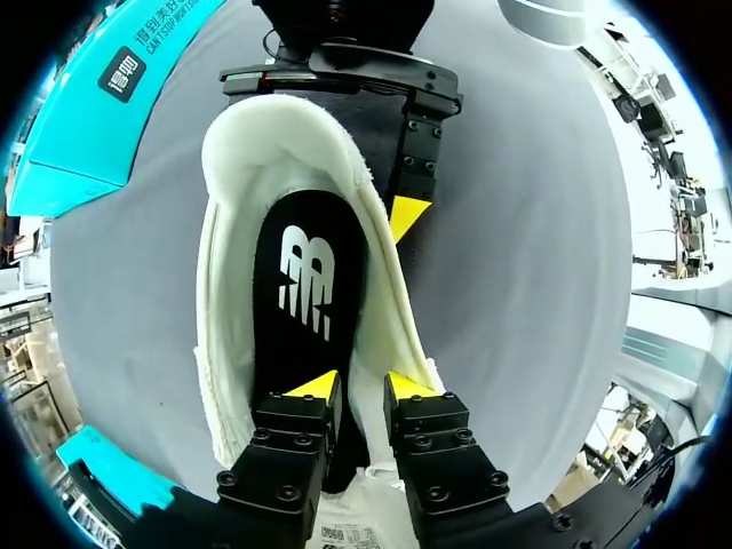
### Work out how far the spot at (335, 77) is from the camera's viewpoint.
Depth: 3.5 inches.

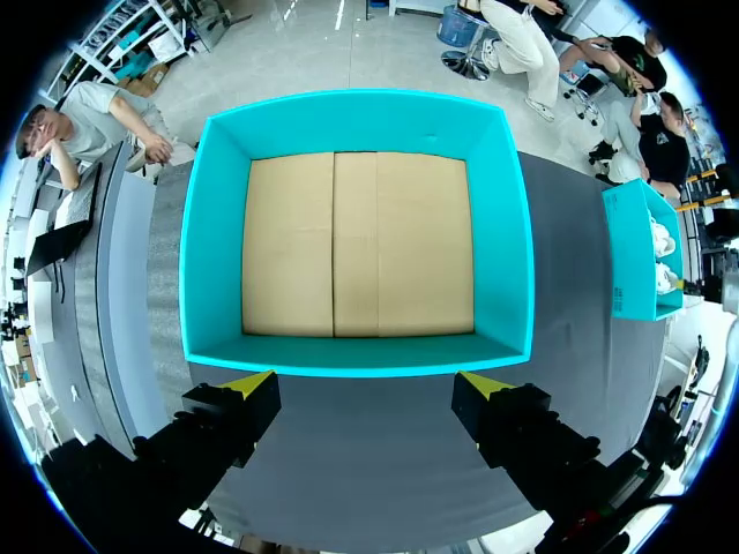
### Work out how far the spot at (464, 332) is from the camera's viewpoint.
Depth: 13.5 inches.

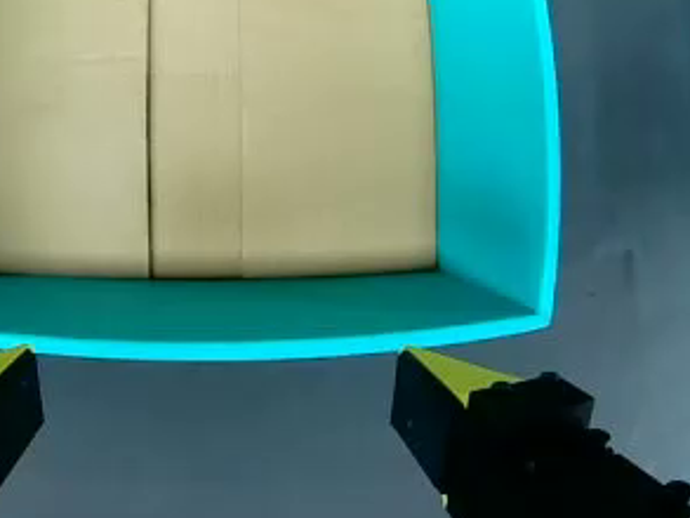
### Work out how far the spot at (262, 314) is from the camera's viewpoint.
Depth: 10.3 inches.

